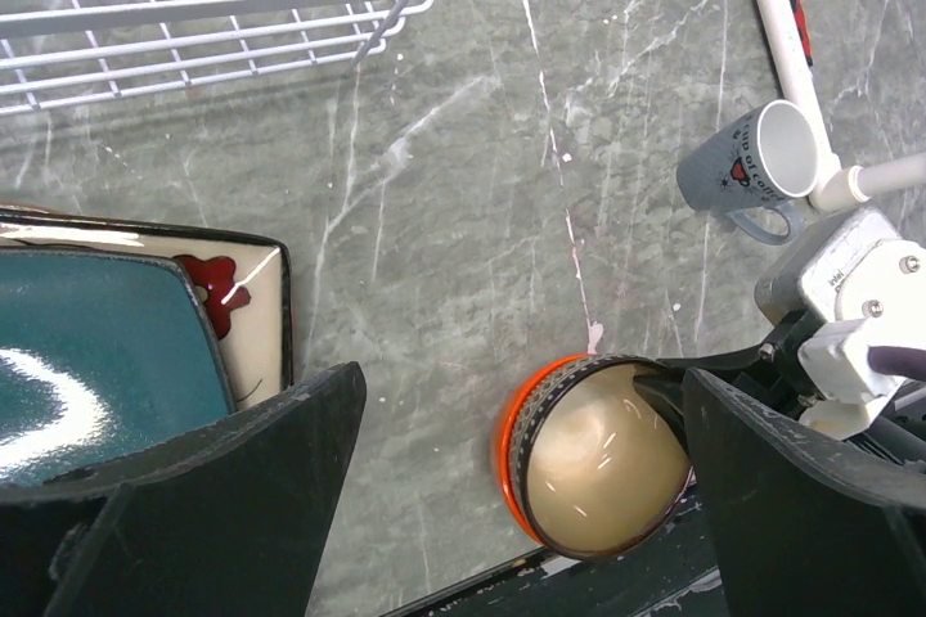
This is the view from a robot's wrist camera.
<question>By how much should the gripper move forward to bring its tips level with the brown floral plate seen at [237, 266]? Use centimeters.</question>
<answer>Roughly 9.5 cm ahead of the tips.</answer>
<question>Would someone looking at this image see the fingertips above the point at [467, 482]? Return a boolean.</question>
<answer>True.</answer>
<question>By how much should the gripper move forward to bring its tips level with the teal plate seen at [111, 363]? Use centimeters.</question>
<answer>Roughly 3.9 cm ahead of the tips.</answer>
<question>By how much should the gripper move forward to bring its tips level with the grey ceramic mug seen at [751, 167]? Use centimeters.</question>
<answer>Roughly 23.2 cm ahead of the tips.</answer>
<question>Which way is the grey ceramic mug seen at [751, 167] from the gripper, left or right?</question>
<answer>right</answer>
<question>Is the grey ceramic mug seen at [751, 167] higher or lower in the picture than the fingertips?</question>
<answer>The grey ceramic mug seen at [751, 167] is higher in the picture.</answer>
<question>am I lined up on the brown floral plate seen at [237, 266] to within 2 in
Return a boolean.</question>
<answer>false</answer>
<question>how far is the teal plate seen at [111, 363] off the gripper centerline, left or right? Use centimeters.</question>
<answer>My estimate is 16.5 cm to the left.</answer>
